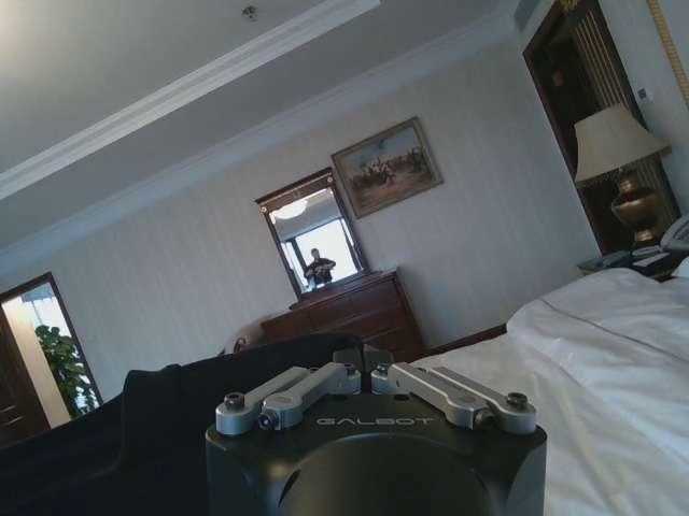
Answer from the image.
I'd like the distance from the camera to the point at 97,49. -> approximately 219 cm
whats closer to the camera the point at 396,128 or the point at 607,266 -> the point at 607,266
Next: the point at 451,161 or the point at 86,298, which is closer to the camera? -> the point at 451,161
How far away does the point at 515,241 sit from the point where this was shot? -> approximately 346 cm
From this vantage point, how far off is the point at 469,276? -> approximately 355 cm
Not the pixel distance, the real one: how far is the point at 97,49 from the point at 396,128? -> approximately 222 cm
